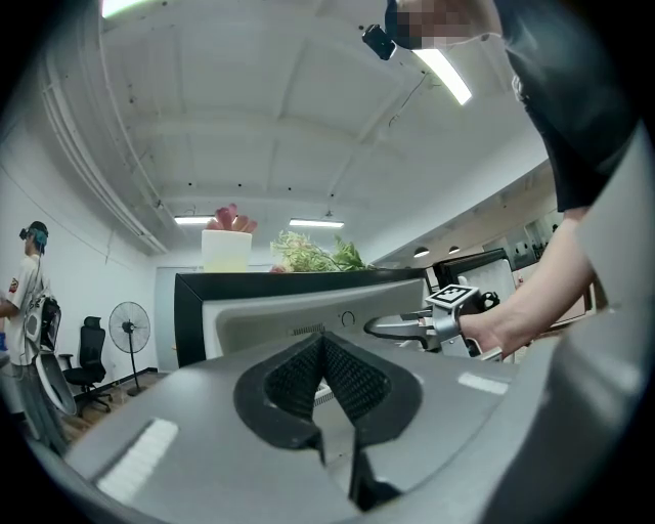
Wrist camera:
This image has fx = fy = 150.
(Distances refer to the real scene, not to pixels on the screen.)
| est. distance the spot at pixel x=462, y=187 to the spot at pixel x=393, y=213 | 1.93 metres. |
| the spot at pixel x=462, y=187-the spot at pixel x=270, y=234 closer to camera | The spot at pixel x=462, y=187. |
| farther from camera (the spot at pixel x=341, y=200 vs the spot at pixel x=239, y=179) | The spot at pixel x=341, y=200. |
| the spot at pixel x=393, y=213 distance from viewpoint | 4.18 metres. |
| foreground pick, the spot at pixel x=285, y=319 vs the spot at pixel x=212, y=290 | The spot at pixel x=212, y=290. |
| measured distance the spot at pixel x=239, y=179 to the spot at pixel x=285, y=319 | 3.75 metres. |
